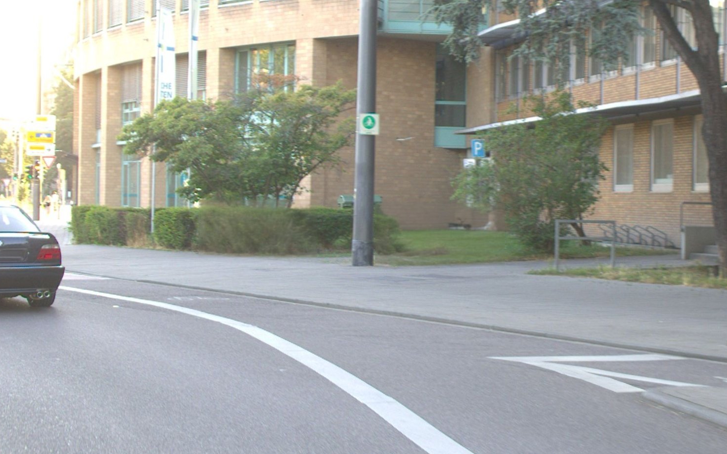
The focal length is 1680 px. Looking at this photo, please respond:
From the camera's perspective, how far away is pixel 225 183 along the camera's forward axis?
44679 mm

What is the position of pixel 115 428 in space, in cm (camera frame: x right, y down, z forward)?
(-159, 128, 1081)

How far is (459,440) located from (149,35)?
59.3 meters

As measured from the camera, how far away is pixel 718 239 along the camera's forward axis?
34032 mm

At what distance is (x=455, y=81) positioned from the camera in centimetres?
6846

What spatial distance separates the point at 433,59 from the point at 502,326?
42522mm

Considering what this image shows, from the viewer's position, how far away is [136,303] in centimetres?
2250

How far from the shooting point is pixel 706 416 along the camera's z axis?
1102 centimetres

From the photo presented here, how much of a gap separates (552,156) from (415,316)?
15950 mm

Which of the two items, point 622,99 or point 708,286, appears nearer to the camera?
point 708,286

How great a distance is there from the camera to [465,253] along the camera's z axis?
114 feet

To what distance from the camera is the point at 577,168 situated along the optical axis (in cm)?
3636

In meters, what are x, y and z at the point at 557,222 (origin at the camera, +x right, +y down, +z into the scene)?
(4.14, -0.09, 35.95)

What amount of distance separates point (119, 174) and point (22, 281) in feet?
183

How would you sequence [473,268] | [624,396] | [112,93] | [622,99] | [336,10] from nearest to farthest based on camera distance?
[624,396] → [473,268] → [622,99] → [336,10] → [112,93]

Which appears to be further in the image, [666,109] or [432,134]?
[432,134]

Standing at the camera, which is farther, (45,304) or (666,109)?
(666,109)

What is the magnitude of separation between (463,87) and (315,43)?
429 inches

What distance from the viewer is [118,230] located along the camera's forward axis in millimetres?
46125

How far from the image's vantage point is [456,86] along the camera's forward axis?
68105mm

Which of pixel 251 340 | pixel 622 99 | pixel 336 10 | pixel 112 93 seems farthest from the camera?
pixel 112 93

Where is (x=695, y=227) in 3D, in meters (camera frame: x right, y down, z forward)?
(6.70, 0.02, 33.93)

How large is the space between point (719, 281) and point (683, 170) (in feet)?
56.7
